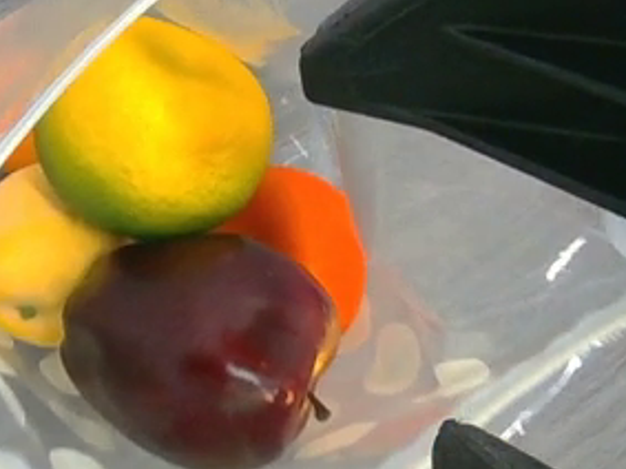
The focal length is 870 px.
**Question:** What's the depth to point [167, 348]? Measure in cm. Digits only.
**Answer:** 24.4

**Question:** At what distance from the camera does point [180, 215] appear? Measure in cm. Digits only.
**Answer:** 25.9

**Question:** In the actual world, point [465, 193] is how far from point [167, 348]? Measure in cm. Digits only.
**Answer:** 23.9

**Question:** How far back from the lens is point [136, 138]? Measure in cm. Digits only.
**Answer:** 25.3

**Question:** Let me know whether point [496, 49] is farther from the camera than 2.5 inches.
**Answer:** Yes

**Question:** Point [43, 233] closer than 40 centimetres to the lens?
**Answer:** Yes

